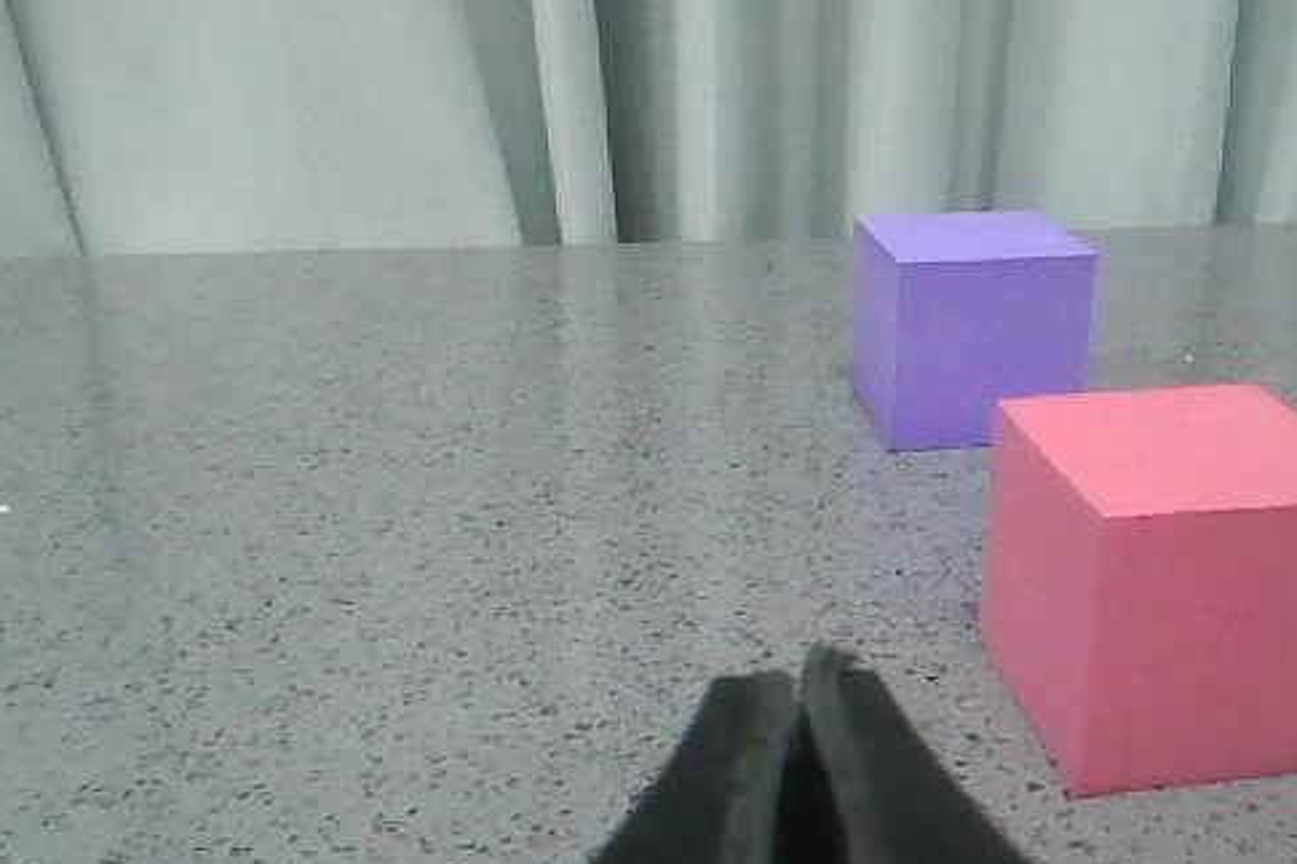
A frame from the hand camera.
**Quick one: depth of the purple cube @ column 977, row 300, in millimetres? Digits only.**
387

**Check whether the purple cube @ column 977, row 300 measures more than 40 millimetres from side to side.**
Yep

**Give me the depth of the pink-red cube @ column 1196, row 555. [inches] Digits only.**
9.2

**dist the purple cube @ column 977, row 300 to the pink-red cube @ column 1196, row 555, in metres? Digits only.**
0.167

